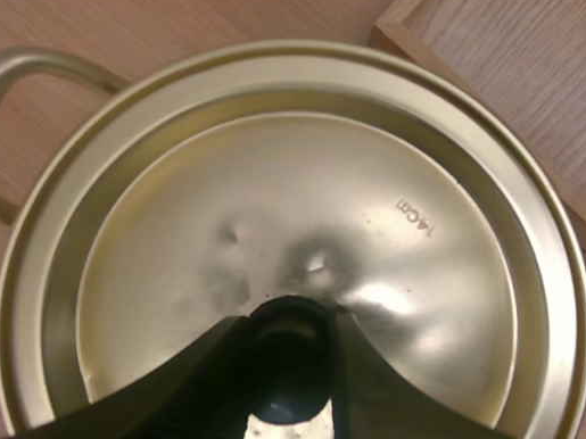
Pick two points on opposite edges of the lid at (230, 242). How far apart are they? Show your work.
Real span ≈ 16.5 cm
Edge pixels: (18, 221), (584, 277)
Span in the image = √((584 - 18)² + (277 - 221)²) = 569 px
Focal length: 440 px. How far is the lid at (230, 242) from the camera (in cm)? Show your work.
Distance = focal length × real span / span in the image = 440 × 16.5 / 569 = 12.8 cm
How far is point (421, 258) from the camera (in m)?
0.142
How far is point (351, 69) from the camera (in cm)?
12.8
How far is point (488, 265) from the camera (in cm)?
14.1
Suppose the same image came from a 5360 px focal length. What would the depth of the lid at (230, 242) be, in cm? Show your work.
Distance = focal length × real span / span in the image = 5360 × 16.5 / 569 = 155.4 cm
